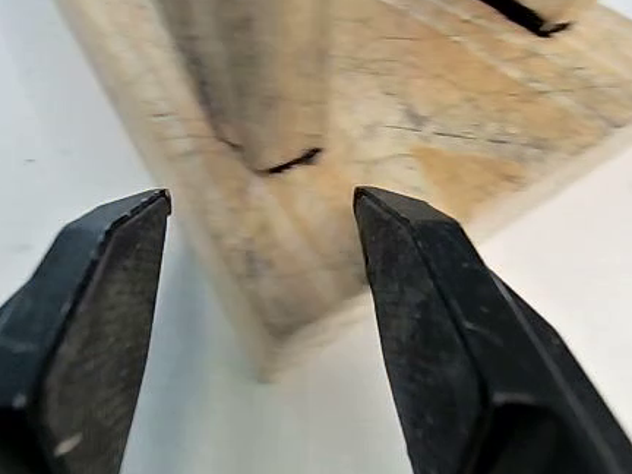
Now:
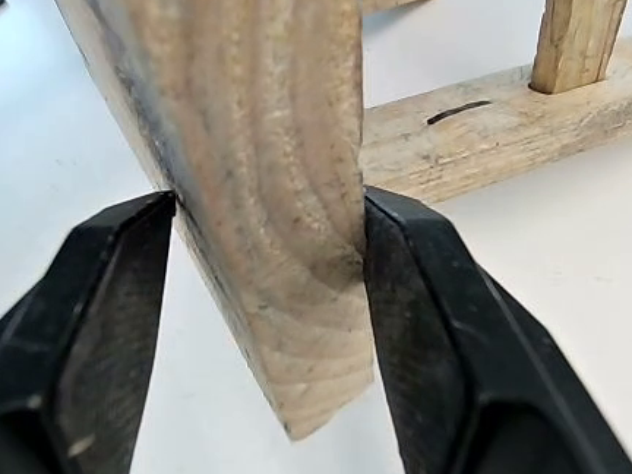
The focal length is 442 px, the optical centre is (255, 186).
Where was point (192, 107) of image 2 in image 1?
moved
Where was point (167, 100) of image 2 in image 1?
moved
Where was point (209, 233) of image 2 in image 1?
moved
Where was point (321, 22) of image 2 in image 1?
moved
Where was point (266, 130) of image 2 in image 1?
moved
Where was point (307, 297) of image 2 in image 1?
moved
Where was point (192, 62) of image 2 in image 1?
moved
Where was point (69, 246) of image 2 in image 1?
on the gripper
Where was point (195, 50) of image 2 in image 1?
moved
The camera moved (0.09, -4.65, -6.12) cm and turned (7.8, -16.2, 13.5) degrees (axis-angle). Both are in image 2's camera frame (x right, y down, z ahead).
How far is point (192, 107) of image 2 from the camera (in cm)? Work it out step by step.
Match in image 1: it moved, so can't triangulate
Estimated depth ≈ 6.5 cm
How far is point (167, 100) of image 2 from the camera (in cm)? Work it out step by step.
Match in image 1: it moved, so can't triangulate
Estimated depth ≈ 6.4 cm
